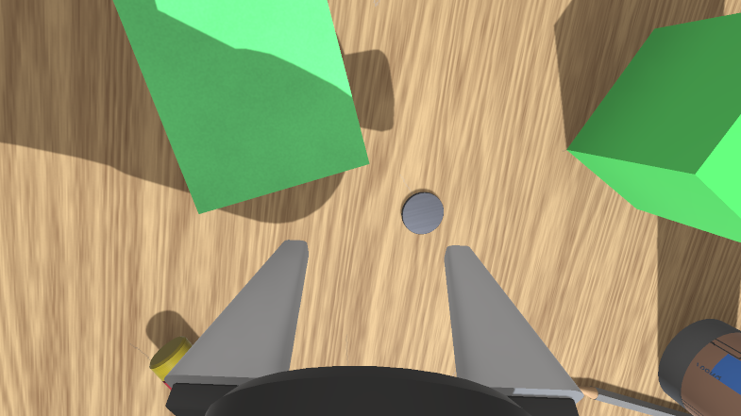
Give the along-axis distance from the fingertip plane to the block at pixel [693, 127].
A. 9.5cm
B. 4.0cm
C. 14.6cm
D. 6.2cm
B.
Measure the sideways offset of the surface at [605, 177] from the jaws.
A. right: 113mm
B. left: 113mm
A.
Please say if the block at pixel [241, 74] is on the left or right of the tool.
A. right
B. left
B.
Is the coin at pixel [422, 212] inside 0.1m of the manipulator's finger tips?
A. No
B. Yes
B.
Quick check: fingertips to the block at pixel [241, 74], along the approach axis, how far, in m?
0.017m
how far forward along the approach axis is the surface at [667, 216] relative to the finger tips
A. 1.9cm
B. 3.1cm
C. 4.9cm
C.
